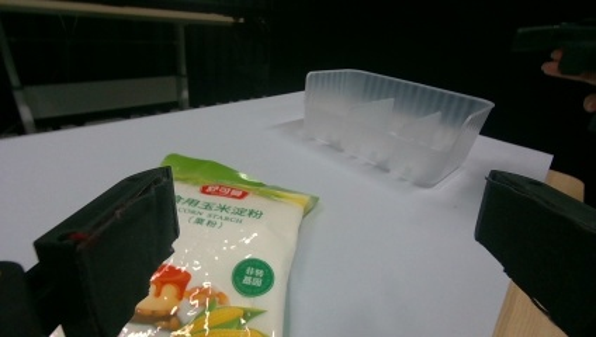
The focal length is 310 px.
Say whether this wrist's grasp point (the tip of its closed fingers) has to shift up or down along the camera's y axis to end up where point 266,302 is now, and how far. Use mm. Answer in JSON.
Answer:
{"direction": "down", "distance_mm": 68}

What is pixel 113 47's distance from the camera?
1.677 meters

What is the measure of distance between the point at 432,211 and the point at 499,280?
94 mm

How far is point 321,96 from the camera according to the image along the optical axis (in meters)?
0.483

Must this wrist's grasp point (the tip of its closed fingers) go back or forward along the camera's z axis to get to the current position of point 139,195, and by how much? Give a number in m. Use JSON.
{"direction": "back", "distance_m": 0.046}

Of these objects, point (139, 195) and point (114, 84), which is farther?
point (114, 84)

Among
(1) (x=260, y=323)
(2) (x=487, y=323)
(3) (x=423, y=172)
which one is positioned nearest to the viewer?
(1) (x=260, y=323)

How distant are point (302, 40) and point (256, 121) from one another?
100.2cm

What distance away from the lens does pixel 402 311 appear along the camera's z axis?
206 millimetres

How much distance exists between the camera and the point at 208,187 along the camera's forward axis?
257 mm

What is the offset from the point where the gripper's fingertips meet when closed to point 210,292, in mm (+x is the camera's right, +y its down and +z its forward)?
(-58, 61, 55)

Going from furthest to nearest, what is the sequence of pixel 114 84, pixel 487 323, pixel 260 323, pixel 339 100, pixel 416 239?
pixel 114 84, pixel 339 100, pixel 416 239, pixel 487 323, pixel 260 323

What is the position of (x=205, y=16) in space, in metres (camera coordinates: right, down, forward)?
(-0.386, -0.640, 1.269)

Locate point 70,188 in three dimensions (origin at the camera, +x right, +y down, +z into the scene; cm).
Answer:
(-21.6, 1.9, 28.8)

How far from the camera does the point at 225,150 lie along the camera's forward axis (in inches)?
15.61

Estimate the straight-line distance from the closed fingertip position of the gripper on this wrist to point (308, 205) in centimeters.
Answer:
16.5

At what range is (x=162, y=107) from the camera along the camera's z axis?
2123mm

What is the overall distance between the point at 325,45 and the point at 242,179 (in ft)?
3.624

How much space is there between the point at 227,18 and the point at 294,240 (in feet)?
4.541

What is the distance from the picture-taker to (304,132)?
0.481 m

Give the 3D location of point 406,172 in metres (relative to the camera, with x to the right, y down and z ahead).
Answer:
(0.131, 0.004, 0.369)

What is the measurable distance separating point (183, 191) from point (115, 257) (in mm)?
194

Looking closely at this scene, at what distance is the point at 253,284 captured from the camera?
0.581 feet

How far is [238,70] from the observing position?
6.378 feet

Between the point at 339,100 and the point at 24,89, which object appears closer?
the point at 339,100

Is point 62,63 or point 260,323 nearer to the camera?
point 260,323

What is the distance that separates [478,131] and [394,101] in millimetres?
137
